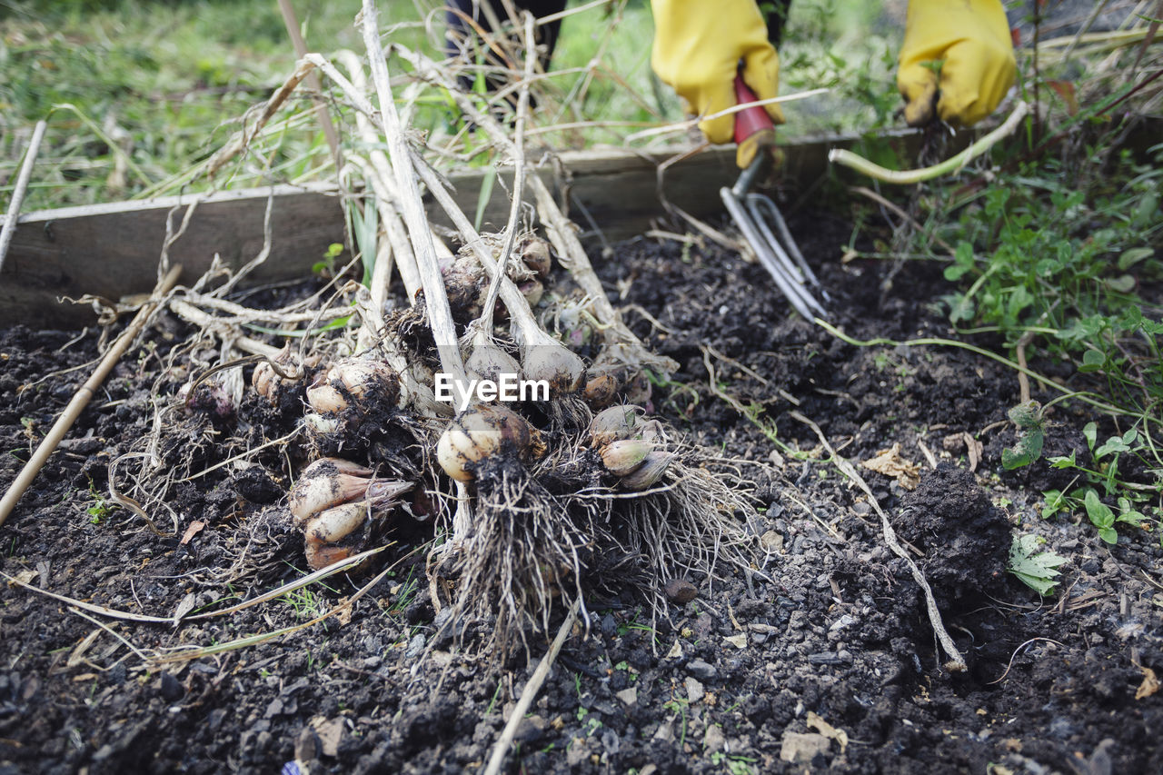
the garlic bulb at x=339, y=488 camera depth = 439 mm
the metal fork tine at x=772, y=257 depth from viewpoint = 674 mm
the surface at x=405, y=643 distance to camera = 424 mm
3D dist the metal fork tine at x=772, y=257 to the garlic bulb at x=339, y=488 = 417 mm
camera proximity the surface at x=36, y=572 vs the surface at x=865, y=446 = the surface at x=36, y=572
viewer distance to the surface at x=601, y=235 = 723 mm
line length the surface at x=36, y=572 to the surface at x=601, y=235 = 494 mm
